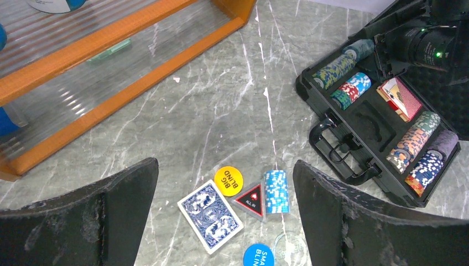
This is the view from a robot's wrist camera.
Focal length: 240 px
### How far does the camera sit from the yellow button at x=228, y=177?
Looks like 15.9 in.

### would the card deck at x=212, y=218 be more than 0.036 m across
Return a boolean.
true

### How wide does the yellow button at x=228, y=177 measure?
Just about 1.8 in.

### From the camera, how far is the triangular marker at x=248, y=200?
Roughly 15.6 in.

